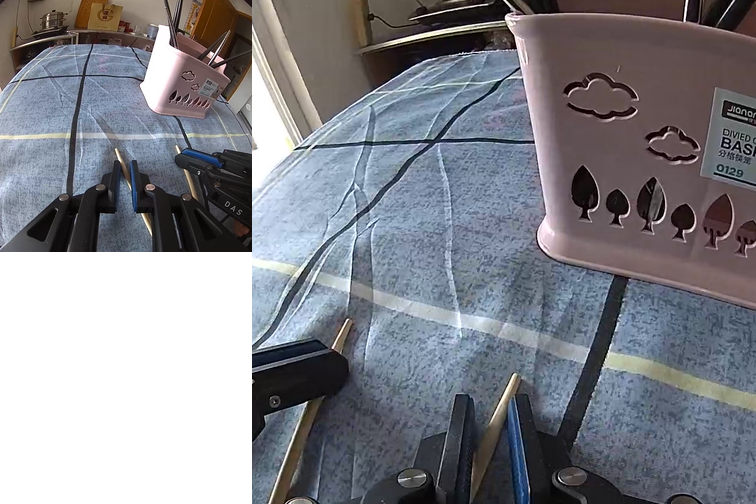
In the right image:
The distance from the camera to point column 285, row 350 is 12.9 centimeters.
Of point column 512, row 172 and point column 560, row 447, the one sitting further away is point column 512, row 172.
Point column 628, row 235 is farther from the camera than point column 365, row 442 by 3.4 centimeters.
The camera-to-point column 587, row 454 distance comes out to 10.2 centimeters.
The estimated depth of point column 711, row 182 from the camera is 11.5 centimeters.
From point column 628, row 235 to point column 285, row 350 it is 15.2 centimeters.
